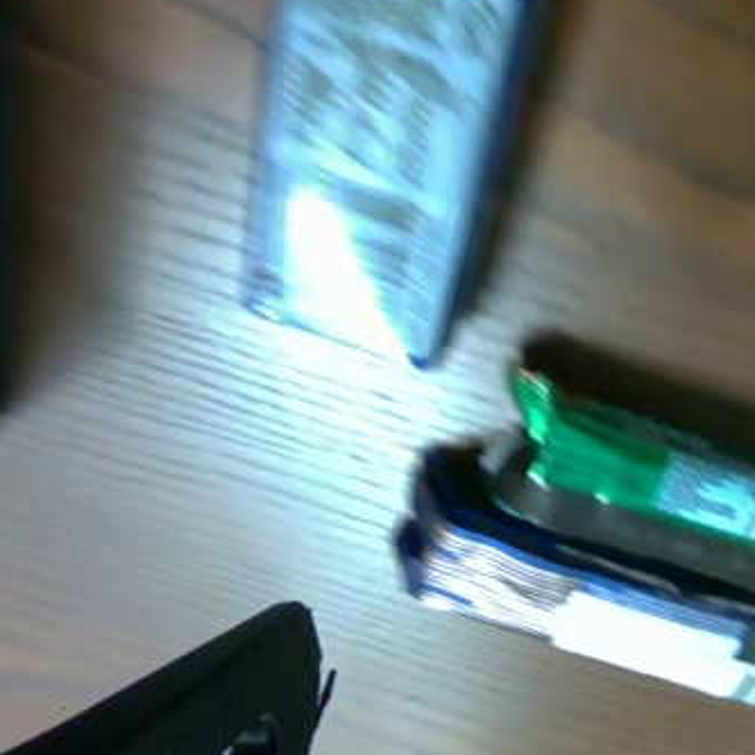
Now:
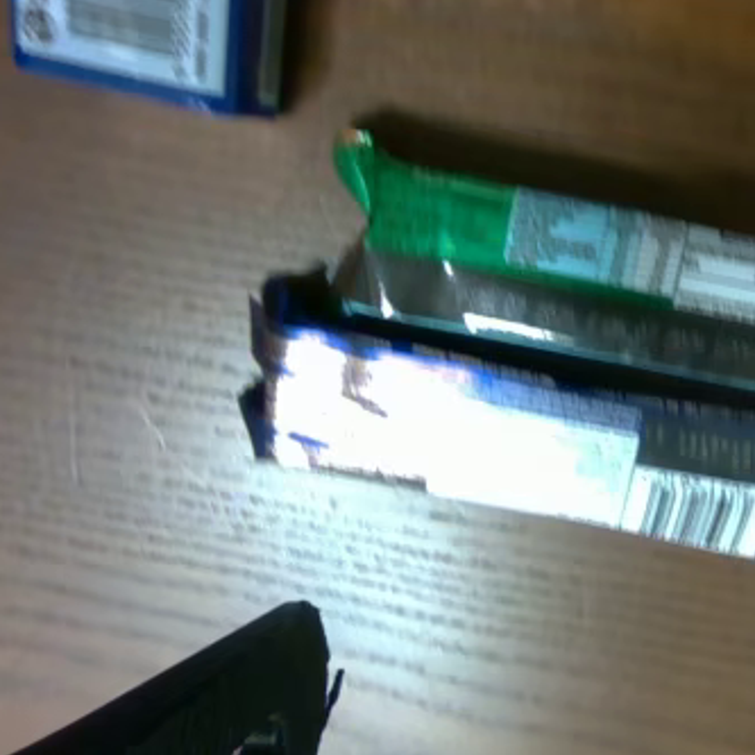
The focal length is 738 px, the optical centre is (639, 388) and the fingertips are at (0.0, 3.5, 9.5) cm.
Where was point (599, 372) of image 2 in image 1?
[716, 592]
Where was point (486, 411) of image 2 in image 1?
[614, 607]
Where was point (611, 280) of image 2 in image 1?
[743, 533]
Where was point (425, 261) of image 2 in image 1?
[582, 496]
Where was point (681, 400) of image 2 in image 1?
out of view
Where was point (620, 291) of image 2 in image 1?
[749, 541]
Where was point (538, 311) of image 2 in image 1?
[673, 546]
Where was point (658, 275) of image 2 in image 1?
out of view
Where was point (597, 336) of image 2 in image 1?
[720, 568]
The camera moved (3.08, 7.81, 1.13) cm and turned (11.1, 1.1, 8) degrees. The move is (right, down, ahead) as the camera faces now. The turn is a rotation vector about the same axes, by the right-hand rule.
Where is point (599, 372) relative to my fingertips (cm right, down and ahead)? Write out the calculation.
Same point in image 1: (716, 592)
Lens distortion: small
Without the rotation = (716, 592) rotated by (-11.1, -1.1, -8) degrees = (747, 742)
Disparity in y = 742 − 372 = 370 px
Pixels from centre = 742 − 388 = 354 px
Depth = (focal length × move down − pixels from centre × move ahead) / disparity = (738 × 7.81 − 354 × 1.13) / 370 = (5763.78 − 400.02) / 370 = 5363.76 / 370 = 14.5 cm
Right of the camera = (x − centre x) × depth / focal length = (599 − 639) × 14.5 / 738 = -0.8 cm
Down from the camera = (y − centre y) × depth / focal length = (372 − 388) × 14.5 / 738 = -0.3 cm
From the fingertips = (right, down, depth) − fingertips = (-0.8, -0.3, 14.5) − (0.0, 3.5, 9.5) = (-0.8, -3.8, 5.0) cm
If I closed now, would that point be between the fingertips? no
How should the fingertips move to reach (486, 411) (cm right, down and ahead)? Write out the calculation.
Same point in image 1: (614, 607)
Lens distortion: small
Without the rotation = (614, 607) rotated by (-11.1, -1.1, -8) degrees = (641, 777)
Disparity in y = 777 − 411 = 366 px
Pixels from centre = 777 − 388 = 389 px
Depth = (focal length × move down − pixels from centre × move ahead) / disparity = (738 × 7.81 − 389 × 1.13) / 366 = (5763.78 − 439.57) / 366 = 5324.21 / 366 = 14.5 cm
Right of the camera = (x − centre x) × depth / focal length = (486 − 639) × 14.5 / 738 = -3.0 cm
Down from the camera = (y − centre y) × depth / focal length = (411 − 388) × 14.5 / 738 = 0.5 cm
From the fingertips = (right, down, depth) − fingertips = (-3.0, 0.5, 14.5) − (0.0, 3.5, 9.5) = (-3.0, -3.0, 5.0) cm
If I closed now, would that point be between the fingertips? no
